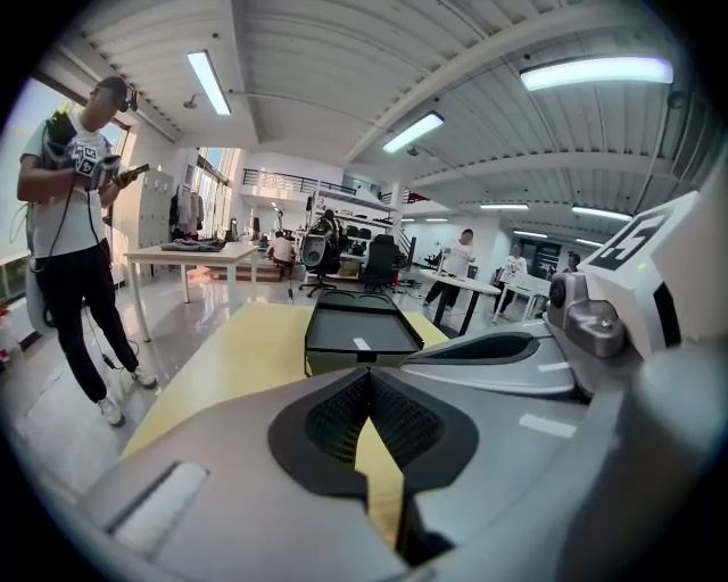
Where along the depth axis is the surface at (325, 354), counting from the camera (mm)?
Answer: around 643 millimeters
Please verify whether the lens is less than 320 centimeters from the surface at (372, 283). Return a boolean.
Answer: false
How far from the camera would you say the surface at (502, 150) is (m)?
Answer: around 4.820 meters
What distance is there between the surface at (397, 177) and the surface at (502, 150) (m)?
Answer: around 6.365 meters
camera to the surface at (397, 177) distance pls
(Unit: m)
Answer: around 9.865 meters
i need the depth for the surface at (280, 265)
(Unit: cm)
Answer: around 817.2 centimeters
